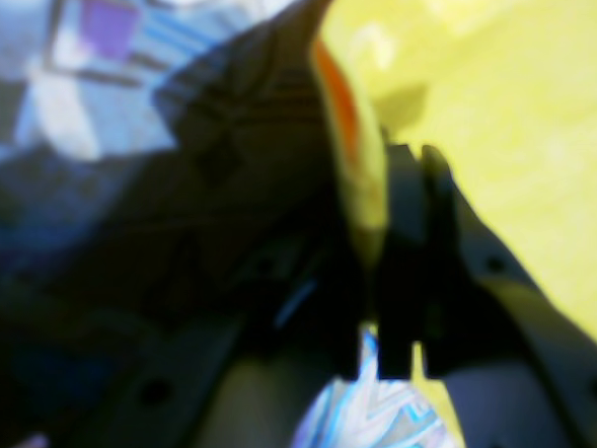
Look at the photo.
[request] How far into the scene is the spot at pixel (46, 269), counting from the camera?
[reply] About 9.7 cm
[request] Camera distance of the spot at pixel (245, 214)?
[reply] About 11.4 cm
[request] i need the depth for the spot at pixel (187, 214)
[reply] About 10.7 cm
